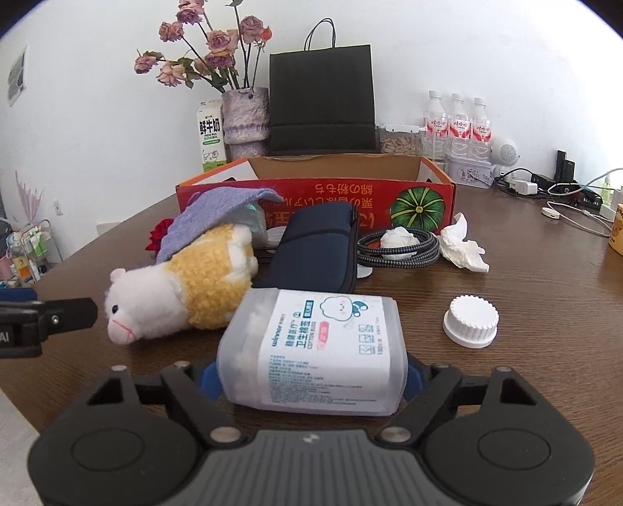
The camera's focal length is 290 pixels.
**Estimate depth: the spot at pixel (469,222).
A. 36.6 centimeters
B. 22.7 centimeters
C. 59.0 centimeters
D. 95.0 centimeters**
A.

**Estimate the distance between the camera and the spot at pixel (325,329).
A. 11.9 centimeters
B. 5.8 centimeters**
A.

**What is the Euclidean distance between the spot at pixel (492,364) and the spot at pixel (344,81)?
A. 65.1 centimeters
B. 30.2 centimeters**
A.

